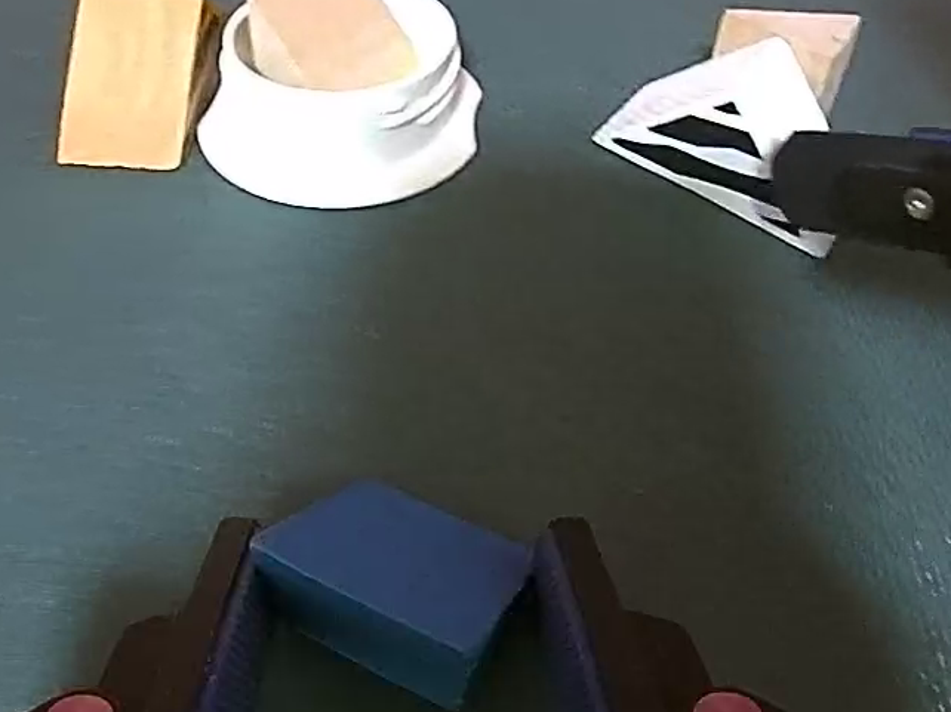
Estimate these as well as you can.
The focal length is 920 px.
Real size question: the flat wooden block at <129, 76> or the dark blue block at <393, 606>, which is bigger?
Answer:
The flat wooden block.
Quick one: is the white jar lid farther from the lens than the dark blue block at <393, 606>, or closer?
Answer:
Farther.
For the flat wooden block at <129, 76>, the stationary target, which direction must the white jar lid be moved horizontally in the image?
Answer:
Left.
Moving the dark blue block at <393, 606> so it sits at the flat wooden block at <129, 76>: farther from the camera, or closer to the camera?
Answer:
Farther.
